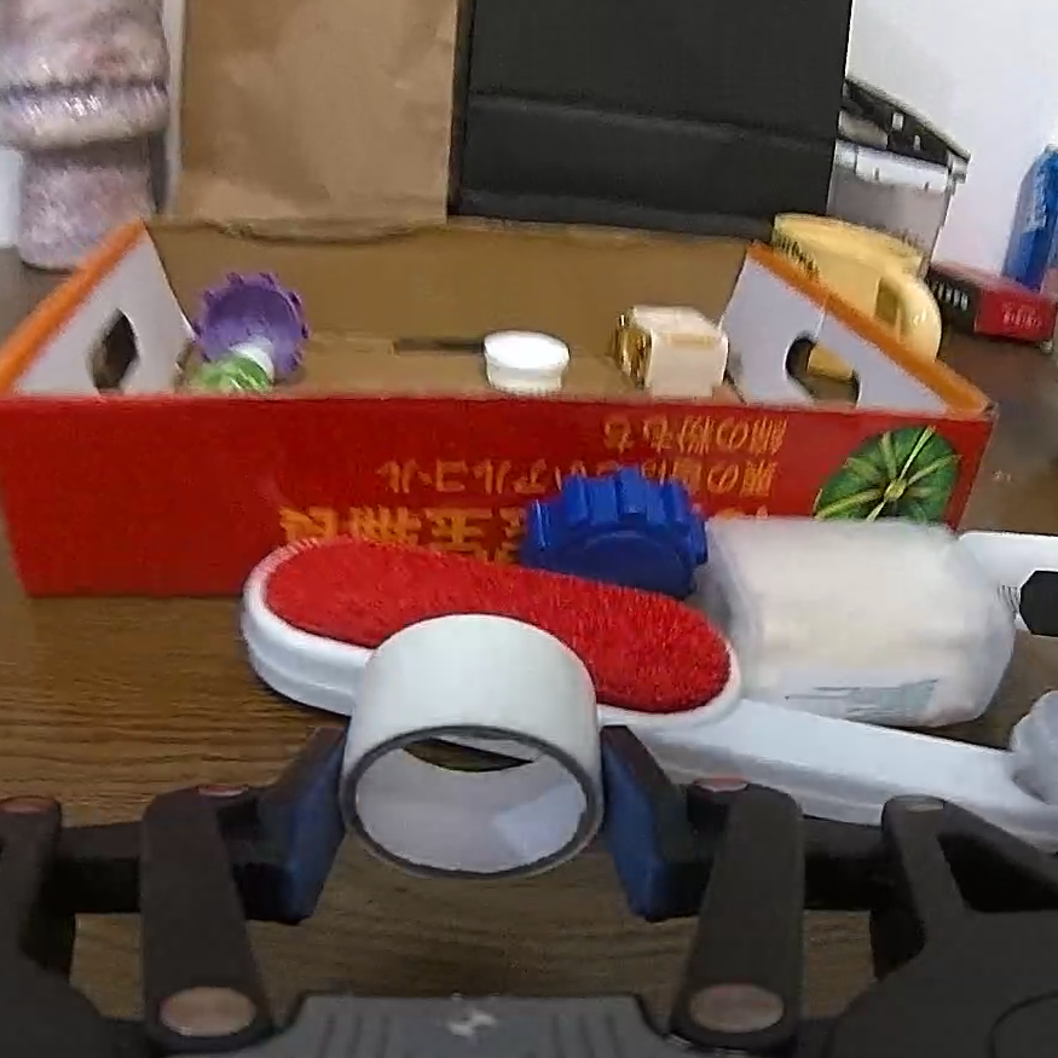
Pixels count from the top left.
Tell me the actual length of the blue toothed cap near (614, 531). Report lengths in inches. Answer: About 2.0 inches.
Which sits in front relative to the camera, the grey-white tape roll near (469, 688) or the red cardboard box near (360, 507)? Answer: The grey-white tape roll.
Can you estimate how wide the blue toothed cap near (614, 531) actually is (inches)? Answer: About 1.3 inches.
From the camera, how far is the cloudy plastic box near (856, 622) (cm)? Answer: About 22.7 centimetres.
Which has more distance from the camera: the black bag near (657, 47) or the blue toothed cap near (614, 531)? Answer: The black bag.
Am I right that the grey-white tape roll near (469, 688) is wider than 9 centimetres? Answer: No.
